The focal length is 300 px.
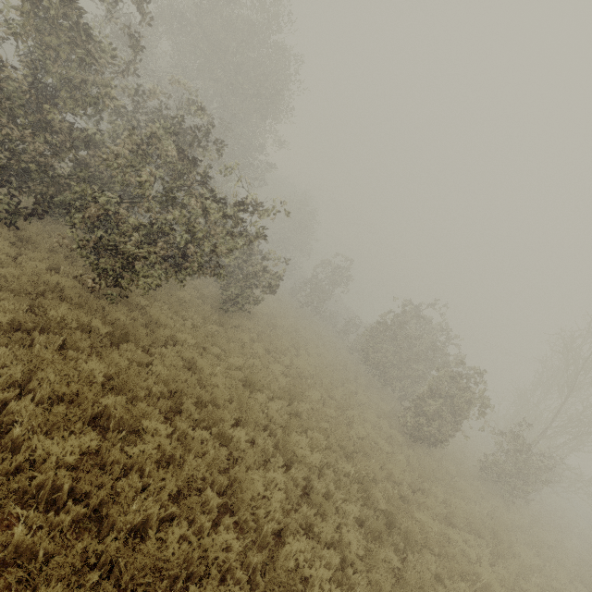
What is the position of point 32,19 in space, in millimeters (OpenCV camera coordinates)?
(-5612, -5888, 6312)

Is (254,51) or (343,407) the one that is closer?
(343,407)

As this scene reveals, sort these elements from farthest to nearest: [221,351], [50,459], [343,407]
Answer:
1. [343,407]
2. [221,351]
3. [50,459]

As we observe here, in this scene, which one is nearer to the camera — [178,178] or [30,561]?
[30,561]

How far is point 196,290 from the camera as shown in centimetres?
1524

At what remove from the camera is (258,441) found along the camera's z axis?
7.24 metres

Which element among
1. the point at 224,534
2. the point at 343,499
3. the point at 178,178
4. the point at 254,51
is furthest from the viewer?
the point at 254,51

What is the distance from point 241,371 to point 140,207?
5.99 meters

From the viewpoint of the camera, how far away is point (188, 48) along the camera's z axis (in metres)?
21.2

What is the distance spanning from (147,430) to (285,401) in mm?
4983

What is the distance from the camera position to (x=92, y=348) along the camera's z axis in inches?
275

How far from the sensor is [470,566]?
24.8ft

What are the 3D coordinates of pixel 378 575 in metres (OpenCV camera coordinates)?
(1.54, 5.20, 5.50)

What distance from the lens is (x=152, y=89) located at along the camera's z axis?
9.96 meters

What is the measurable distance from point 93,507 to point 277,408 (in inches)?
219

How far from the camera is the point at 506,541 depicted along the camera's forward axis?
993 cm

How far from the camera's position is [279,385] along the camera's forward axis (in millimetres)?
10977

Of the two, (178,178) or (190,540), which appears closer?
(190,540)

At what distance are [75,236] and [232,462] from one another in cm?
698

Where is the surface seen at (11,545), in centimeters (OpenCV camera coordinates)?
(-304, 267, 317)

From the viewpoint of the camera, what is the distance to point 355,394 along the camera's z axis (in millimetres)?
16141

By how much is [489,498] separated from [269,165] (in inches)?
1010

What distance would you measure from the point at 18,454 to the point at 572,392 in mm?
23835
